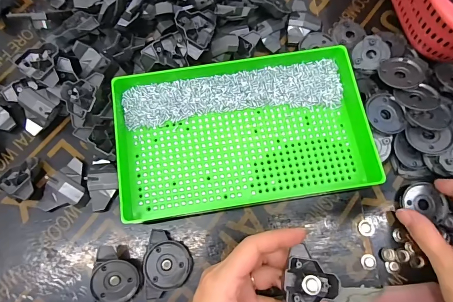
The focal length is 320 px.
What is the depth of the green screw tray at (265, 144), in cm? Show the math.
Opposite edges: (116, 153), (367, 117)
Actual size ≈ 25.7 cm
Size in pixels = √((367 - 116)² + (153 - 117)²) = 254 px
Distance = focal length × actual size / size in pixels = 320 × 25.7 / 254 = 32.4 cm
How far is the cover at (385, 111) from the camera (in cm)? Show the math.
Opposite edges: (386, 93), (386, 134)
Actual size ≈ 4.2 cm
Size in pixels = 134 - 93 = 41 px
Distance = focal length × actual size / size in pixels = 320 × 4.2 / 41 = 32.8 cm
